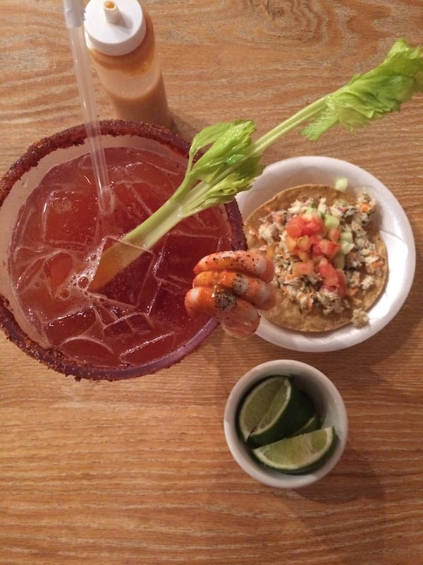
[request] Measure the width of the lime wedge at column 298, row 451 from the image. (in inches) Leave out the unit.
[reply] 1.0
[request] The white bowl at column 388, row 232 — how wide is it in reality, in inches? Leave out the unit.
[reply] 6.0
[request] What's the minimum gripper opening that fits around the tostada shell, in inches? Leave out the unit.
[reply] 4.6
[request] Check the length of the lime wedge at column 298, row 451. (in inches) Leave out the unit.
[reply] 2.2
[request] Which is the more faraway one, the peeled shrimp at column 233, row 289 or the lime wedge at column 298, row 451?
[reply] lime wedge
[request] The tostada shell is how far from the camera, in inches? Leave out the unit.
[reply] 25.8
